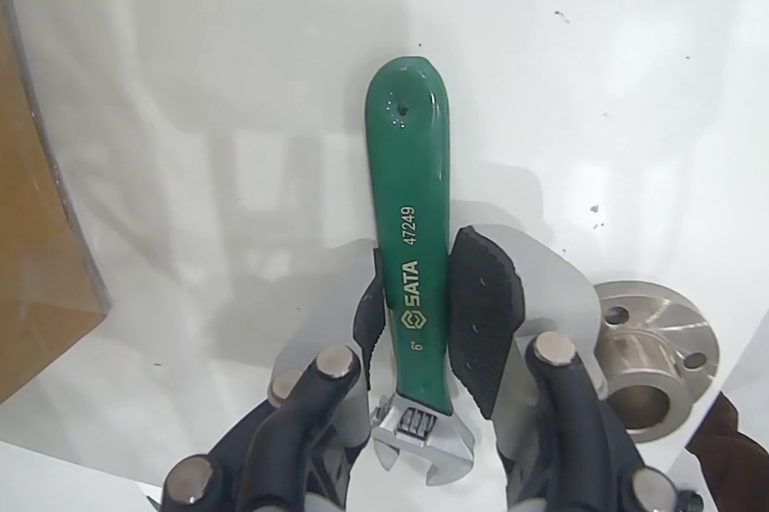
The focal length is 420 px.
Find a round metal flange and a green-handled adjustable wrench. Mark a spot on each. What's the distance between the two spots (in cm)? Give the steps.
Round metal flange: pixel (656, 345), depth ~ 11.5 cm
Green-handled adjustable wrench: pixel (406, 95), depth ~ 9.7 cm
Gap in the image plane ~ 9.4 cm
Depth gap = 11.5 - 9.7 = 1.8 cm
Total distance = sqrt(gap in the image plane**2 + depth gap**2) = sqrt(9.4**2 + 1.8**2) = 9.6 cm
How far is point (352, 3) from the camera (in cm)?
9.6
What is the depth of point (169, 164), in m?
0.125
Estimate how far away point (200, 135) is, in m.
0.119
